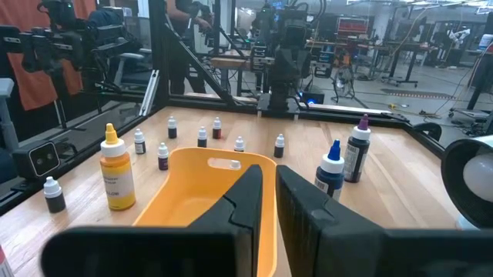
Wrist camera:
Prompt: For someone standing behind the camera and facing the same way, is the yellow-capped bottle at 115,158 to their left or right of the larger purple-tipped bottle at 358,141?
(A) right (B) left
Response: B

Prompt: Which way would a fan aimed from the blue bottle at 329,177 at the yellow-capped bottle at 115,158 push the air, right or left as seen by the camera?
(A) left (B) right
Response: A

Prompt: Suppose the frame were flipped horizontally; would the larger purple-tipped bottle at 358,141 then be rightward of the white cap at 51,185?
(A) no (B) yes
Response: A

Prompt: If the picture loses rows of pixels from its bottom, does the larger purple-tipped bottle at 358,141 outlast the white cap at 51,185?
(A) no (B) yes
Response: B

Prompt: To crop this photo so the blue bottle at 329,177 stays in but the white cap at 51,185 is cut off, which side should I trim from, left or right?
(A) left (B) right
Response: A

